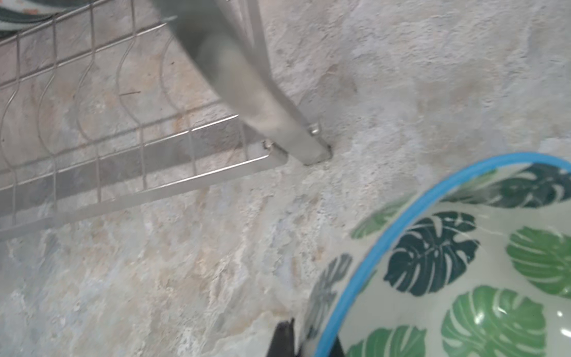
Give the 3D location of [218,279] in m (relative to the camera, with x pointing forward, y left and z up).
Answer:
(0.266, 0.048, -0.068)

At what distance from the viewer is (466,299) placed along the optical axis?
0.437 feet

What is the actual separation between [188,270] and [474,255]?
20.6cm

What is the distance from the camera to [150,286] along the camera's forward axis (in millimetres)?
283

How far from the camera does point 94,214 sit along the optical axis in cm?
30.6

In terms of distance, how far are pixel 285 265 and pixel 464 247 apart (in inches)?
5.59

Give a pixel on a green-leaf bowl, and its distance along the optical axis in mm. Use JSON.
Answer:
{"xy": [508, 304], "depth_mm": 133}

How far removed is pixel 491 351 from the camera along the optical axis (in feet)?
0.43

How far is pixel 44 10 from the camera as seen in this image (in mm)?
259

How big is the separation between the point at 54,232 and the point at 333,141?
0.821 feet

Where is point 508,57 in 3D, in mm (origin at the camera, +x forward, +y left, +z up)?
(216, -149, 76)

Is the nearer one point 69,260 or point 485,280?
point 485,280

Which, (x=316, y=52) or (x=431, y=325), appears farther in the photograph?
(x=316, y=52)

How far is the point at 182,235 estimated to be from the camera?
0.913 feet

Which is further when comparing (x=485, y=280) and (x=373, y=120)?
(x=373, y=120)

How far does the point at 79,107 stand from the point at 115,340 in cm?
18.9

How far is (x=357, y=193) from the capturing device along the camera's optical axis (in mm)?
240

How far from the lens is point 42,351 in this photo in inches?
12.10
